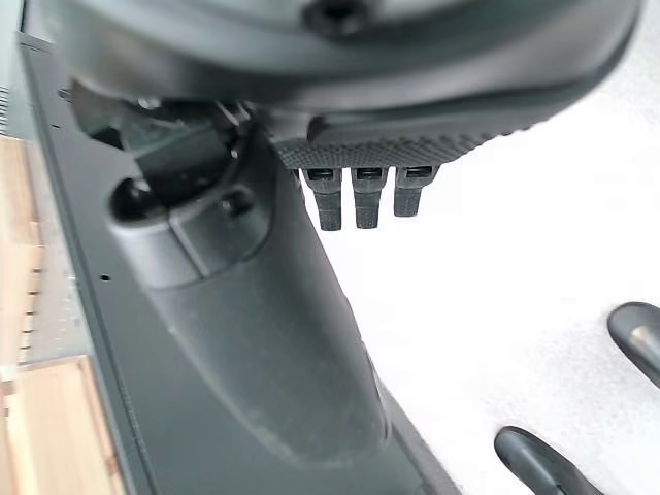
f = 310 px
- What is the depth value of point (282,381)? I need it in centimetres. No need to be exact. Just the number.
= 6
- So is point (271,385) further from the camera than 4 cm, would you say? (Y/N)
= Y
- distance from camera to point (476,365)? I need it in centimetres. No need to be exact. Just the number.
= 49
- distance camera point (429,351)
I need it in centimetres. No need to be exact. Just the number.
= 53
